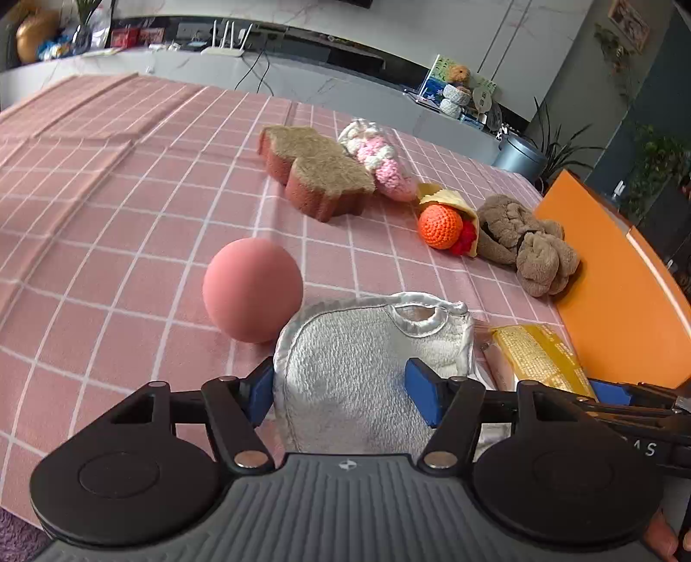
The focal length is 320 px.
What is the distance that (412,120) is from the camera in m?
1.406

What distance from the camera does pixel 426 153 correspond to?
19.49 inches

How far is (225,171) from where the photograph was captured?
0.910 ft

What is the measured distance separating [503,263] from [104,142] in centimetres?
46.0

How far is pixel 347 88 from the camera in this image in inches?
50.12

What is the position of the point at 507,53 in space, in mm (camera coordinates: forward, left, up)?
(1281, -896, 1310)

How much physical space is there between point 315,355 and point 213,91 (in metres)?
0.512

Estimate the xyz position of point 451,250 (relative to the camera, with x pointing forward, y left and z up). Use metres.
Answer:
(0.297, -0.099, 0.036)

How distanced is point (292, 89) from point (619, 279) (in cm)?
145.5

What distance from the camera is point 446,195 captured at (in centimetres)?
29.6

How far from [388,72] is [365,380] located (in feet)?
5.842

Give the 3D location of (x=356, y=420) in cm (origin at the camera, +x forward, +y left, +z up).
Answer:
(12.7, -0.4, -5.5)

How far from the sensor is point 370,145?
28.8 cm

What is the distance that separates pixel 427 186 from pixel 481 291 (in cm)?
12.6

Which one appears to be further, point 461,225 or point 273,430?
point 461,225

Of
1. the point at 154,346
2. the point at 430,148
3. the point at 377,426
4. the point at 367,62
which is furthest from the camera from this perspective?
the point at 367,62

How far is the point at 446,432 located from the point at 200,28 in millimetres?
1882

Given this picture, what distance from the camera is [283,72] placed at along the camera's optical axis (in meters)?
1.189

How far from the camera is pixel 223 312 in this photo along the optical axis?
0.145 m

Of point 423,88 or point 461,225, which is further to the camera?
point 423,88

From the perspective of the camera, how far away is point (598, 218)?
263mm

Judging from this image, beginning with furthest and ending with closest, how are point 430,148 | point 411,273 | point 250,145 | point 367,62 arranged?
point 367,62 > point 430,148 > point 250,145 > point 411,273
